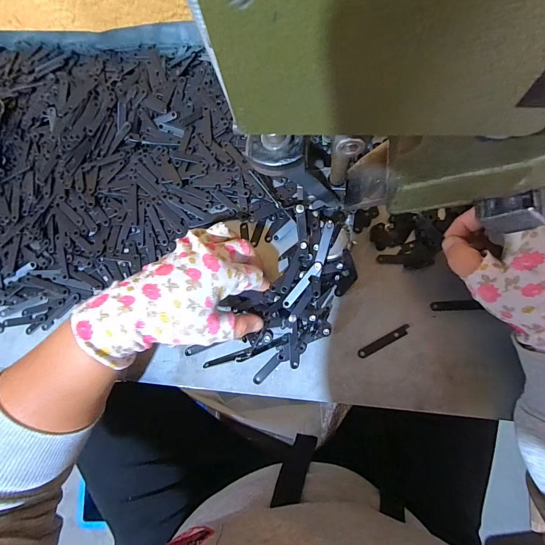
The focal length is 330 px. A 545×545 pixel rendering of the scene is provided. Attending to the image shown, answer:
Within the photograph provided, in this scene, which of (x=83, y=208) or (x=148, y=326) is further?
(x=83, y=208)

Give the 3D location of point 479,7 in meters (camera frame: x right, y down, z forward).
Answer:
(0.042, -0.053, 0.066)

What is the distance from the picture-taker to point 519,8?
6.5cm

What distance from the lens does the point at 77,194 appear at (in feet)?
1.192

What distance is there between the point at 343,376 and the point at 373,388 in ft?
0.095

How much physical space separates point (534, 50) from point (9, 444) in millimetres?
326

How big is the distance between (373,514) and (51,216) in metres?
0.458

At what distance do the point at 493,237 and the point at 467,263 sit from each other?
0.094 feet

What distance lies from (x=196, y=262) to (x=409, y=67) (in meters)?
0.202

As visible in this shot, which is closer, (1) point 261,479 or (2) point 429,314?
(2) point 429,314

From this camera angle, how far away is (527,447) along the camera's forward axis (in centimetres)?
26.3

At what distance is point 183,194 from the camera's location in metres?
0.359

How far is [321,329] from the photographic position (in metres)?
0.314

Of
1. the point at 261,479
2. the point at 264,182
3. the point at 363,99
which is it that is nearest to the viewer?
the point at 363,99

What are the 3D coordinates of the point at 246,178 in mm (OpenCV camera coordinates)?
(-28, -101, 353)

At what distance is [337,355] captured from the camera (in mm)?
310

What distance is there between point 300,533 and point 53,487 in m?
0.199

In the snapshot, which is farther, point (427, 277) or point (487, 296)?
point (427, 277)

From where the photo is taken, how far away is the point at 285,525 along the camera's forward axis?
0.277m

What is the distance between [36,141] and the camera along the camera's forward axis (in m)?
0.381

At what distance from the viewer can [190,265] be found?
0.830ft

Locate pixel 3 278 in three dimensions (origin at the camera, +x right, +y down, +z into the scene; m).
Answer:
(-0.296, 0.006, 0.360)

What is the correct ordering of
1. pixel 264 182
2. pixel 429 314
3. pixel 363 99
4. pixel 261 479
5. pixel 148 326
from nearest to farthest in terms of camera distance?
pixel 363 99 < pixel 148 326 < pixel 429 314 < pixel 264 182 < pixel 261 479
